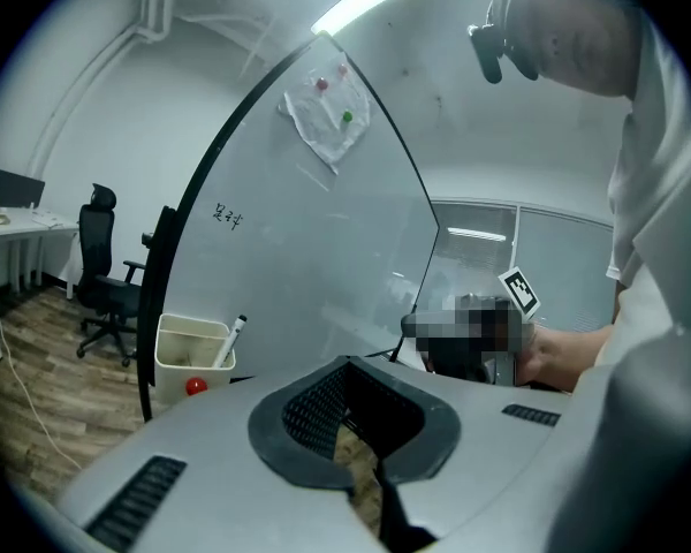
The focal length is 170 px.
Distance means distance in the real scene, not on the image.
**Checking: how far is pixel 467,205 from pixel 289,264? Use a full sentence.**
Measured point to point, pixel 467,205 and pixel 289,264 are 204.7 cm apart.

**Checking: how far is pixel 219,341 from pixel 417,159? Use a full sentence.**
Measured point to point, pixel 219,341 and pixel 417,159 are 285.7 cm apart.

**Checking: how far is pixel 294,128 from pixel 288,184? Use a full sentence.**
Measured point to point, pixel 294,128 and pixel 288,184 are 12.2 cm apart.

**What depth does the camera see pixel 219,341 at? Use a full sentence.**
The distance from the camera to pixel 219,341 is 24.8 cm.

